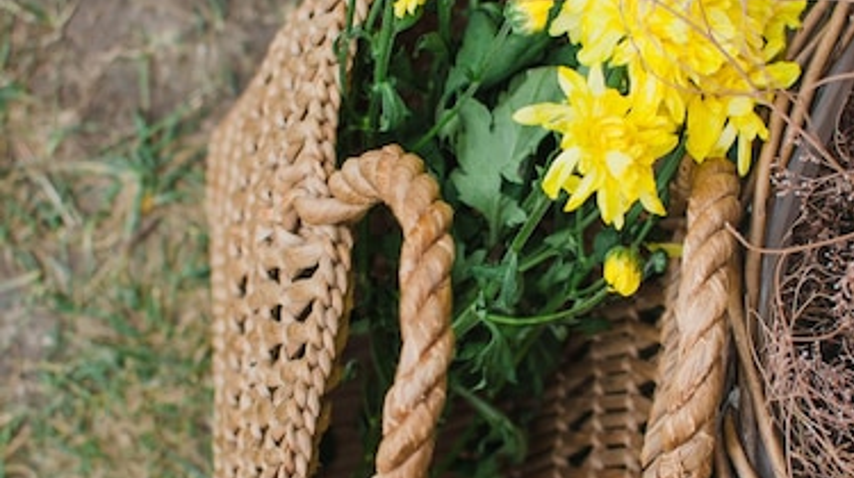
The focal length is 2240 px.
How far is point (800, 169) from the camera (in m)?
0.99
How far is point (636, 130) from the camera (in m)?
0.92
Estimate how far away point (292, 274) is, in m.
1.02
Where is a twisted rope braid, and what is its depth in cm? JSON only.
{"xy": [408, 378], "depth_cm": 93.8}
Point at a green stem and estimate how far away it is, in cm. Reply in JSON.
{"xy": [556, 315], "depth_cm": 99.4}
